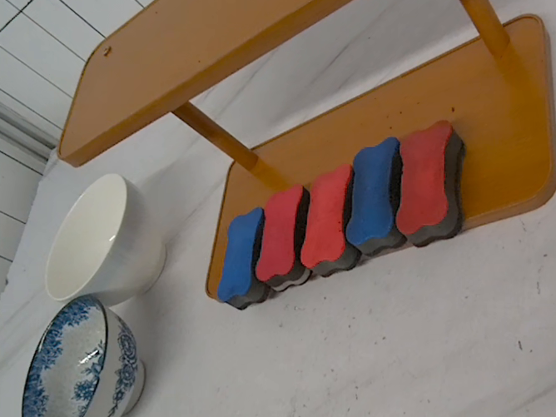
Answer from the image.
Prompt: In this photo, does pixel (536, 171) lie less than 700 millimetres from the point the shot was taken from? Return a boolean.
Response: true

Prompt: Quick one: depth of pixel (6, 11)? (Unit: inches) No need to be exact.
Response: The depth is 32 inches.

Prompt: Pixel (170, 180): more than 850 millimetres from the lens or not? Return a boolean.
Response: false

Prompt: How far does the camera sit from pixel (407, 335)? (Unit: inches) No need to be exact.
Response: Around 13 inches.

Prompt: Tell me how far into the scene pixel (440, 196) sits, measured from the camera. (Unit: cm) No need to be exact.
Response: Looks like 32 centimetres.

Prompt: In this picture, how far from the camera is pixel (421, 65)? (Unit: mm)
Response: I'd estimate 424 millimetres.

